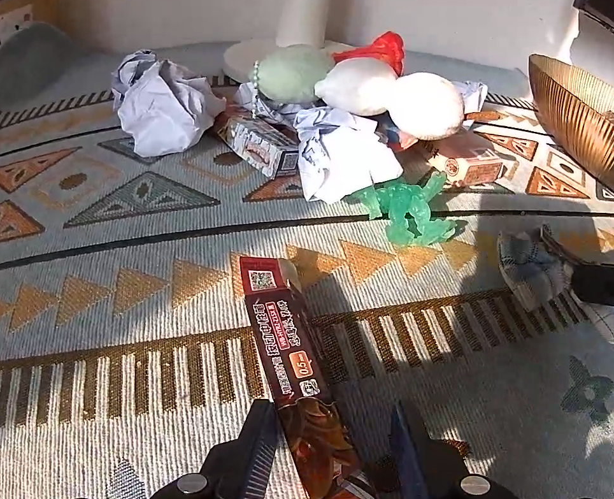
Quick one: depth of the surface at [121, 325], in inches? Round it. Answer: 6 inches.
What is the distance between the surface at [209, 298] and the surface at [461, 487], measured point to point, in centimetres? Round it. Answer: My estimate is 12 centimetres.
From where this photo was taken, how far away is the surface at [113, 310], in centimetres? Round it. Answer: Its depth is about 15 centimetres.
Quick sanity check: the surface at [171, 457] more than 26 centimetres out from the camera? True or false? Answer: false
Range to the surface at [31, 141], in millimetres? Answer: About 242 millimetres.
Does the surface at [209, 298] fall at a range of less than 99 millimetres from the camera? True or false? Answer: false
